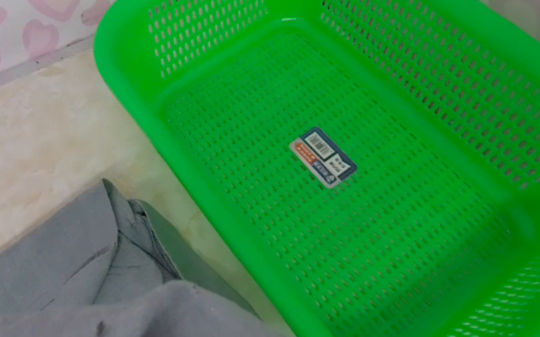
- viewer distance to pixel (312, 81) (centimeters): 47.0
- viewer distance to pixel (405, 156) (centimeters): 43.8
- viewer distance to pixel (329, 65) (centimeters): 48.3
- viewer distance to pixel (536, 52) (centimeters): 37.7
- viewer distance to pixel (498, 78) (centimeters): 39.7
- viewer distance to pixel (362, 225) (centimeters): 40.0
